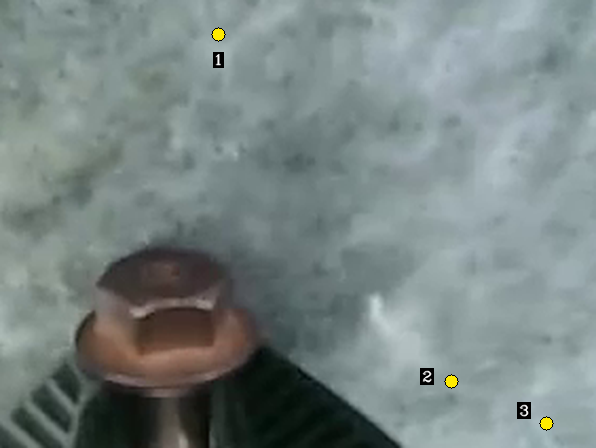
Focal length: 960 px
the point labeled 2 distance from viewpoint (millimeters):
131
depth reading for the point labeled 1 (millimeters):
111
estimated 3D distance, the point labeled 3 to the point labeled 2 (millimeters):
15
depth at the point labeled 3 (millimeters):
134
